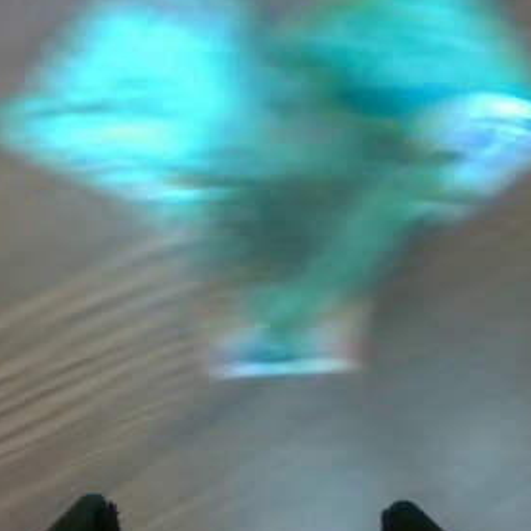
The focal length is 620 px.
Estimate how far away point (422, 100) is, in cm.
21.0
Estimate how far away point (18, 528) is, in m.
0.267
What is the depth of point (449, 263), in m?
0.229
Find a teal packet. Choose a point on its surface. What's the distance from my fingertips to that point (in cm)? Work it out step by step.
Where the fingertips would meet: pixel (263, 530), depth ≈ 9.5 cm
Teal packet: pixel (409, 35), depth ≈ 20.3 cm
Ahead = object depth - fingertip depth = 20.3 - 9.5 = 10.8 cm
Right of the fingertips ≈ 4.8 cm
Down from the fingertips ≈ -12.3 cm
Total distance = √(ahead² + right² + down²) = √(10.8² + 4.8² + (-12.3)²) = 17.1 cm
